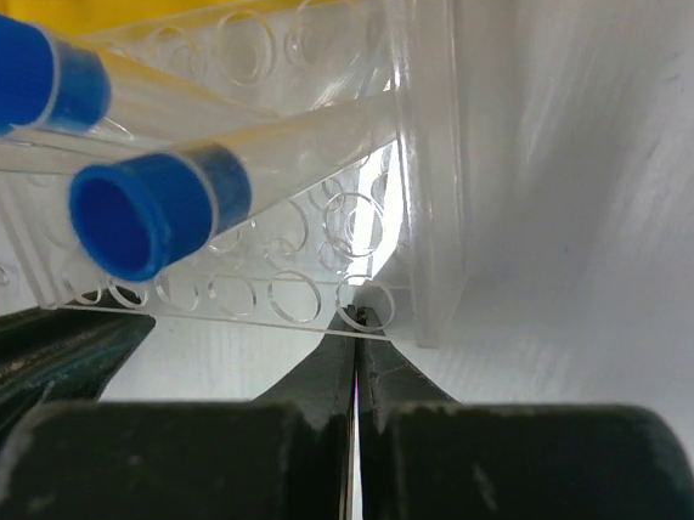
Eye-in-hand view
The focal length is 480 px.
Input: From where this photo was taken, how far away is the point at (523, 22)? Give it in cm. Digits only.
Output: 10.3
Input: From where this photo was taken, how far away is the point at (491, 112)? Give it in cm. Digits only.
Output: 11.3
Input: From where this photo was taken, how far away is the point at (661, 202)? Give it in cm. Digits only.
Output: 10.6
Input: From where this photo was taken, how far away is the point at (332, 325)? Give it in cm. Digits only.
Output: 12.6
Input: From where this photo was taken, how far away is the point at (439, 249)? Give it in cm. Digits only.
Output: 12.8
